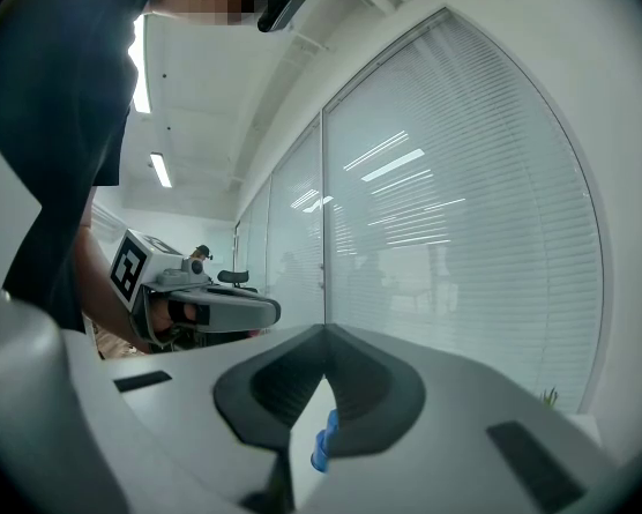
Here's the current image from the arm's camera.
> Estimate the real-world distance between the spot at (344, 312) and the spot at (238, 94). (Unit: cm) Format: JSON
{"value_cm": 286.2}
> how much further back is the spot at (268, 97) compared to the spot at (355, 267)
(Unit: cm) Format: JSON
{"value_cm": 105.1}
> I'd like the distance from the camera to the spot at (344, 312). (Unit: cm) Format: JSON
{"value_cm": 79.6}
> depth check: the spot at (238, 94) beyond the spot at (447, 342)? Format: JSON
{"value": true}
